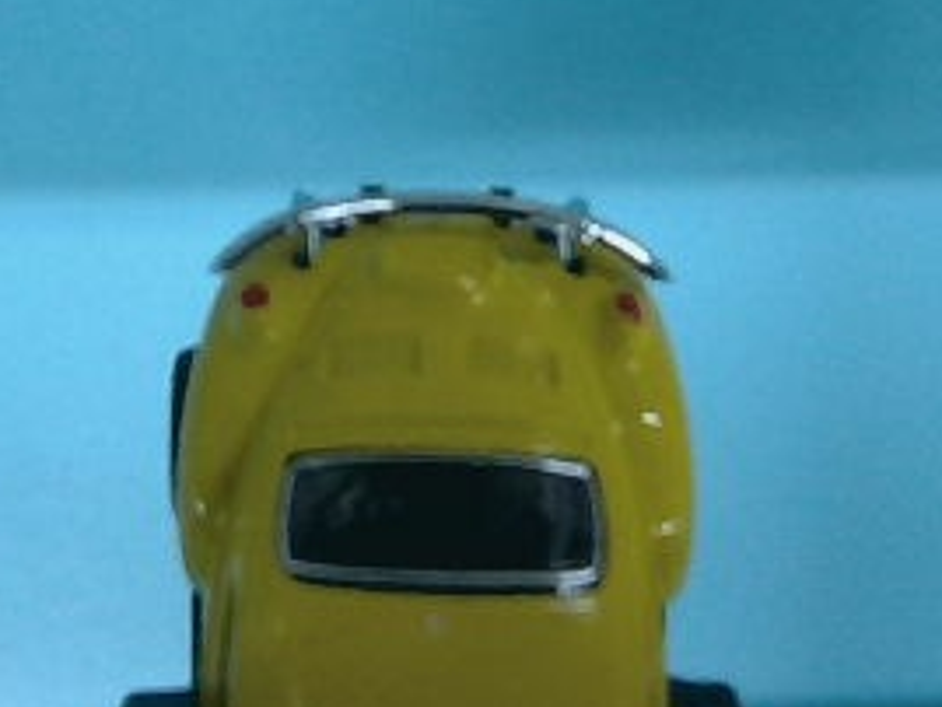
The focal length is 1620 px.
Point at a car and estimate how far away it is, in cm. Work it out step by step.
Location: (432, 582)
Opposite edges: (197, 610), (663, 610)
Size in pixels = 663 − 197 = 466 px
Real size ≈ 3.8 cm
Distance = focal length × real size ÷ size in pixels = 1620 × 3.8 ÷ 466 = 13.2 cm
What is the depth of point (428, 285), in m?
0.137
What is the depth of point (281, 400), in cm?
13.3
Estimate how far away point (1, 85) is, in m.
0.264
